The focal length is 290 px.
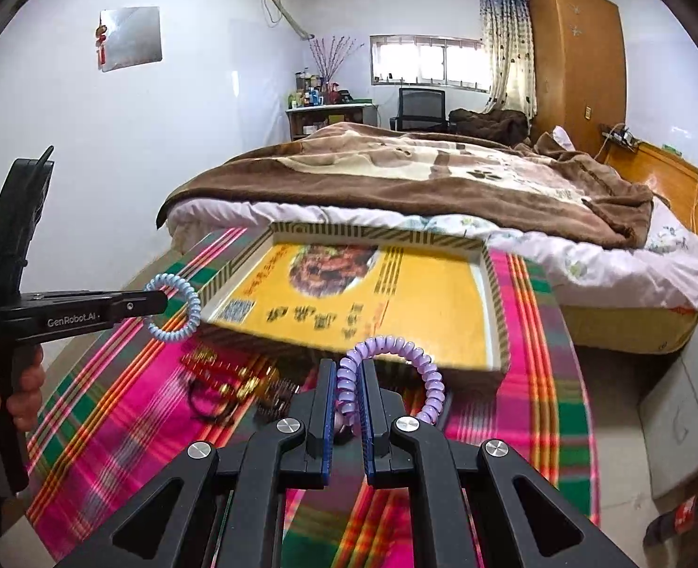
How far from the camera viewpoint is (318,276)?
0.371 meters

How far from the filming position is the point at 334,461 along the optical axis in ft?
0.611

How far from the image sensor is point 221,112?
61.13 inches

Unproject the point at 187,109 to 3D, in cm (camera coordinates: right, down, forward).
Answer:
(-93.9, -103.8, 127.6)

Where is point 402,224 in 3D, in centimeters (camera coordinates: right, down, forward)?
(11.7, -13.0, 61.2)

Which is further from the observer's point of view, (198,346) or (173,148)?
(173,148)

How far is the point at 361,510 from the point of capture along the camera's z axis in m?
0.153

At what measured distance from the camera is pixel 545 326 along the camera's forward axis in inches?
11.01

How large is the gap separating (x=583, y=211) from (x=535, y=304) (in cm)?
75.3

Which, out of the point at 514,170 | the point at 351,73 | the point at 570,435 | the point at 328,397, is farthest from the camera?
the point at 351,73

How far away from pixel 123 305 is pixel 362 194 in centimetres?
65.5

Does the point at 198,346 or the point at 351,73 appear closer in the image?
the point at 198,346

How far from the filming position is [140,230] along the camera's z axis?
120.0cm

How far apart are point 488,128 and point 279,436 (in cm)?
250.1

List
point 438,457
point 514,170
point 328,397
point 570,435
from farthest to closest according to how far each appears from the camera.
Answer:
point 514,170
point 570,435
point 328,397
point 438,457

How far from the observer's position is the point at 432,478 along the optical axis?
52 mm

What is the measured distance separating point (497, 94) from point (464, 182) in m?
1.963

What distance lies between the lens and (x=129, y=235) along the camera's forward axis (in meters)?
1.137

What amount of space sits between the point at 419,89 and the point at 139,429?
283.9 centimetres

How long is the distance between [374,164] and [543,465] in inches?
40.08

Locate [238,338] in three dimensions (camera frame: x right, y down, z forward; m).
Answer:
(-0.108, 0.053, 0.264)

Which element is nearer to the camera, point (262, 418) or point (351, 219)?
point (262, 418)

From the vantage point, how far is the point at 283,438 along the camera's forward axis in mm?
67
